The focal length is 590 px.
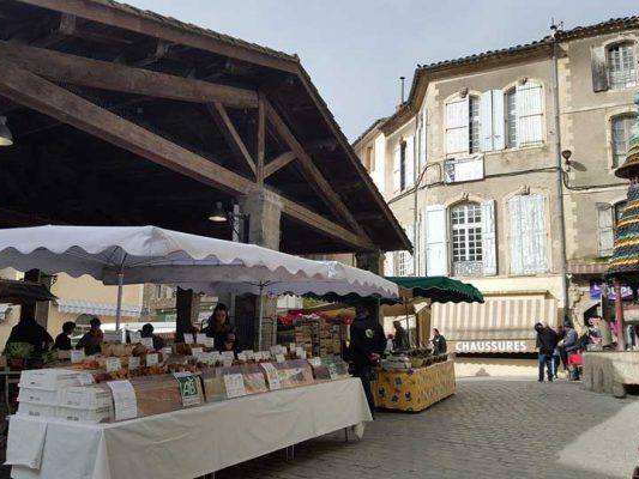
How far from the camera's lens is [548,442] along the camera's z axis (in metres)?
6.66

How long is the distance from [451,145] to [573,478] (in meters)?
15.2

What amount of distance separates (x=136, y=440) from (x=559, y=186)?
1666 cm

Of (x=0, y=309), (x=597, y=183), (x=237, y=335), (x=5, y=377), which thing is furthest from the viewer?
(x=0, y=309)

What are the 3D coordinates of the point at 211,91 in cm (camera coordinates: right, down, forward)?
(-126, -173, 690)

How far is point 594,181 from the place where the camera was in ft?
57.7

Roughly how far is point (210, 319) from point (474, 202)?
44.0 ft

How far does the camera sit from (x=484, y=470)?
5358 mm

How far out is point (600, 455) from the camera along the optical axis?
19.8 feet

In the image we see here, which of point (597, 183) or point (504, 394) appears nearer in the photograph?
point (504, 394)

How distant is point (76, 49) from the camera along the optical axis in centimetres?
597

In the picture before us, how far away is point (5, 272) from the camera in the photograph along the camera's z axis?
24.0 metres

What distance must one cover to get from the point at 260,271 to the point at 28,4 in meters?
3.19

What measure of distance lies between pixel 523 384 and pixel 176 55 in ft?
35.4

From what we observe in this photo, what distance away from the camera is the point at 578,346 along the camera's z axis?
49.9 feet

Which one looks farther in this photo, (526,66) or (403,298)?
(526,66)

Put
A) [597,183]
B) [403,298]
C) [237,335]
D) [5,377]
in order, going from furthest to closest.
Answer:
[597,183], [403,298], [237,335], [5,377]

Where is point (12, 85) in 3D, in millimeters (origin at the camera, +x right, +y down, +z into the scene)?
(-2466, -1238, 4768)

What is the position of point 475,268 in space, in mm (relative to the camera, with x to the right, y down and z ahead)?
(4971, 936, 18625)

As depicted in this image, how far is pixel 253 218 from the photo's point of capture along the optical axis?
25.2 feet

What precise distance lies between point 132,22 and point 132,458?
3.82 metres

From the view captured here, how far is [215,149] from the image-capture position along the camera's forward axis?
9.37 meters

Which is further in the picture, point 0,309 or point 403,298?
point 0,309
